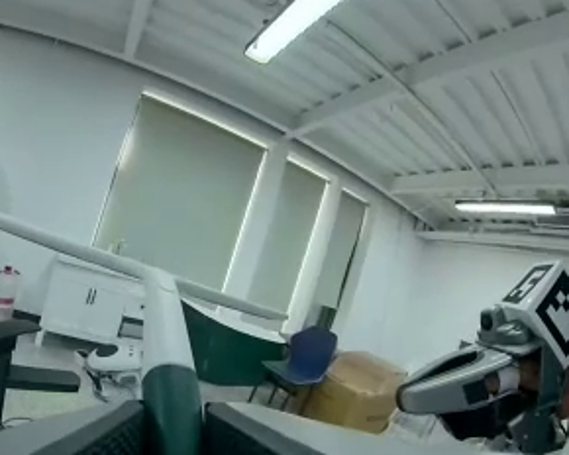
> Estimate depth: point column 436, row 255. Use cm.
Point column 436, row 255 sits about 507.1 cm away.
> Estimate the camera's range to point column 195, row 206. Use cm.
The camera is 310.9 cm from point column 195, row 206.
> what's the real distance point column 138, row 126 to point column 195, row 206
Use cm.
I get 105.1 cm.
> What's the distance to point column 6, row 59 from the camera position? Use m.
Its depth is about 1.804 m.
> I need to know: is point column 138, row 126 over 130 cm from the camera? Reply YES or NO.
YES
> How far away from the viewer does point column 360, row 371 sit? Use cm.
Its depth is about 272.6 cm.
